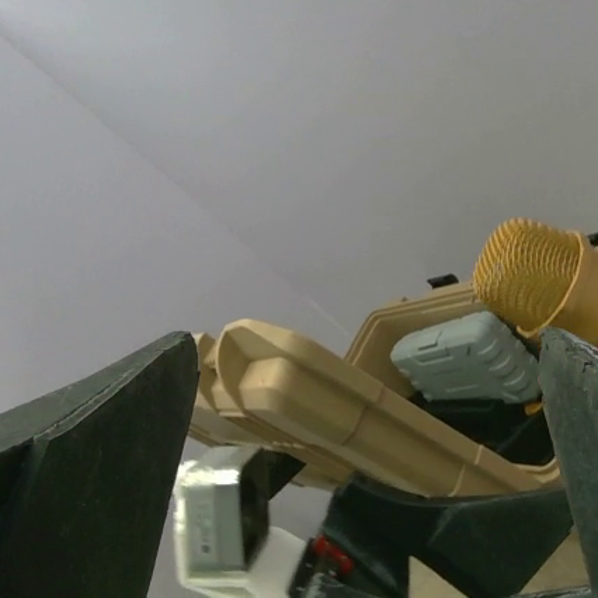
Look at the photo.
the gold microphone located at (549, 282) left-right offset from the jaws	Right by 73 mm
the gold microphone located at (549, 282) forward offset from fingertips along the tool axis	78 mm
